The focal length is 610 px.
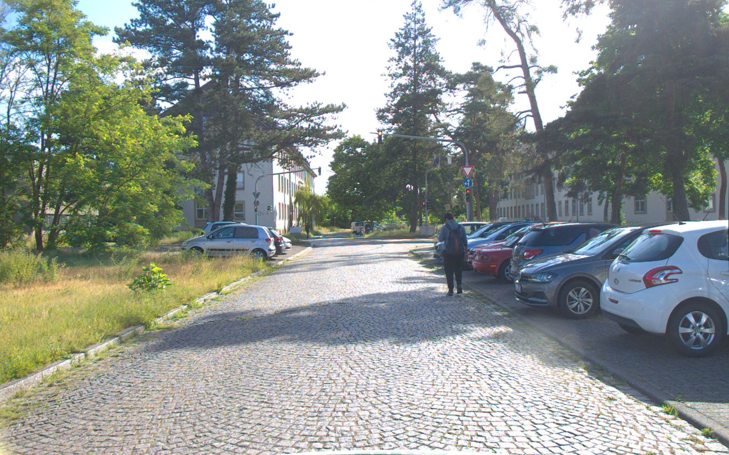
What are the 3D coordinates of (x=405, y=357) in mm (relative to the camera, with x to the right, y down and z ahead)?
(396, 1432, 6865)

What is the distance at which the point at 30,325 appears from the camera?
796 centimetres

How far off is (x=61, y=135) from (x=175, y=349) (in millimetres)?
18672

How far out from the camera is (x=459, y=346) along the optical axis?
7486 mm

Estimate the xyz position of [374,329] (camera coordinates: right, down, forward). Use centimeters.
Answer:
(5, 144, 874)

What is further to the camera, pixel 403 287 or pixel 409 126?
pixel 409 126

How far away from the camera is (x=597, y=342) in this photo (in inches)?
313

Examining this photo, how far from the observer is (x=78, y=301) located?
37.7 ft

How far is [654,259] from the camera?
24.3 ft

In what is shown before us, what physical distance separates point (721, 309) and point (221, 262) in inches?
627

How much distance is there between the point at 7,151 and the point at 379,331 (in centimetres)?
1749

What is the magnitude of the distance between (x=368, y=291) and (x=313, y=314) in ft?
11.5

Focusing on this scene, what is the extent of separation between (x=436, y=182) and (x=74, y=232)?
46.1 metres

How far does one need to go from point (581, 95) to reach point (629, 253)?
20602 mm

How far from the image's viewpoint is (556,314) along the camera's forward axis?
33.7 feet

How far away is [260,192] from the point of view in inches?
2887

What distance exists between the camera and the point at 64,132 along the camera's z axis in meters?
21.1

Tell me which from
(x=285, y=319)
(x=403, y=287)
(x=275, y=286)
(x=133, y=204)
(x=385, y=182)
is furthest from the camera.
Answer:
(x=385, y=182)

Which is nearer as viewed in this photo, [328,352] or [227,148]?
[328,352]

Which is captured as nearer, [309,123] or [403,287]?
[403,287]

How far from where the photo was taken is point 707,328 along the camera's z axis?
23.0 feet

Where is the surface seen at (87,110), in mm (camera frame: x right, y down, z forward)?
(-9678, -3689, 20977)

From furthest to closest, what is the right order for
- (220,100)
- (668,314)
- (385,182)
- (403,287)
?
(385,182), (220,100), (403,287), (668,314)
